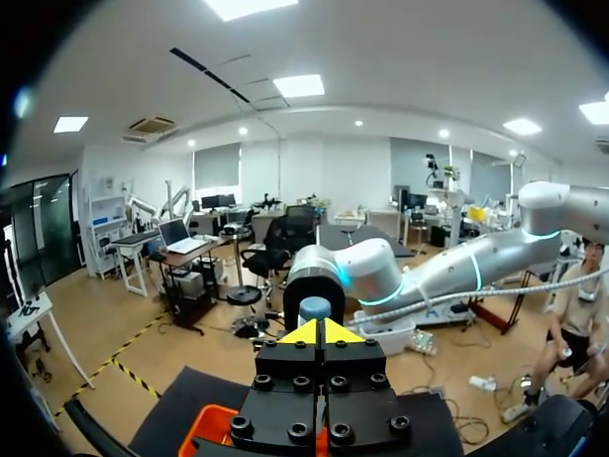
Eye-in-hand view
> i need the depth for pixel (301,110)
Somewhere near 307.0 cm.
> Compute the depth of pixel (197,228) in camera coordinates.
480.7 cm or so.
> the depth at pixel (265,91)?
Roughly 246.1 cm.
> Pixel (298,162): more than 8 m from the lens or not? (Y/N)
N
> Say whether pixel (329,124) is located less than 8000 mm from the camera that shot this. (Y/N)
Y
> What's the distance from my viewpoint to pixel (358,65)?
Looks like 174.7 cm.
